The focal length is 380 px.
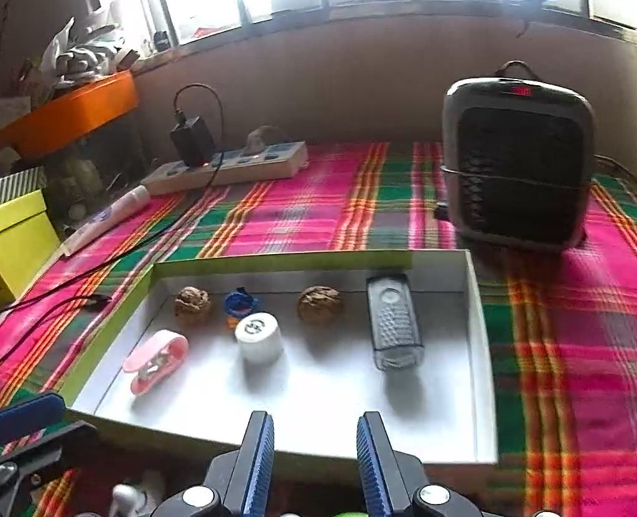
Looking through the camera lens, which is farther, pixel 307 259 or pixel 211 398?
pixel 307 259

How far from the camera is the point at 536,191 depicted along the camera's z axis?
0.803ft

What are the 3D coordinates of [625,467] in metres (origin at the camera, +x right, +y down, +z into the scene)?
(0.158, 0.095, 0.125)

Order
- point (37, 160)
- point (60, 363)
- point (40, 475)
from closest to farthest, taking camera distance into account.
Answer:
point (40, 475)
point (60, 363)
point (37, 160)

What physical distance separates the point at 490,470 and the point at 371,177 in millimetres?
370

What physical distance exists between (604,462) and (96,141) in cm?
73.6

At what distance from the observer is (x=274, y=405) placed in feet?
0.658

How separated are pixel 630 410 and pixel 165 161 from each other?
0.767 meters

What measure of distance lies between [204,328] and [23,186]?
42.8cm

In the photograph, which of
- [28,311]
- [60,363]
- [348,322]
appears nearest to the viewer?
[348,322]

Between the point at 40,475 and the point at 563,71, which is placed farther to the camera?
the point at 563,71

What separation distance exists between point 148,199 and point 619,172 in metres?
0.673

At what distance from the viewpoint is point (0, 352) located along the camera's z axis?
0.299 m

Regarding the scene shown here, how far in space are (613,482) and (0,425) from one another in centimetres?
30.6

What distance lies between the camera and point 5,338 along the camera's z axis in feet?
1.048

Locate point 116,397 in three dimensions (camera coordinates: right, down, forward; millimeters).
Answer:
(-139, 90, 222)

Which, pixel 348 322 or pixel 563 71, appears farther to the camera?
pixel 563 71

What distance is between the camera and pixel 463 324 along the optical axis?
0.225 metres

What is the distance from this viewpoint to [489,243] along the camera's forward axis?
0.291m

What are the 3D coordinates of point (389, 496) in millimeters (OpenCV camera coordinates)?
(16, 51, 70)

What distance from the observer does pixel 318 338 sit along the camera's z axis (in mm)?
238

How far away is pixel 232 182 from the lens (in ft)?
1.656

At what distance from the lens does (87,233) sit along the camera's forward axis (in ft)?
1.482
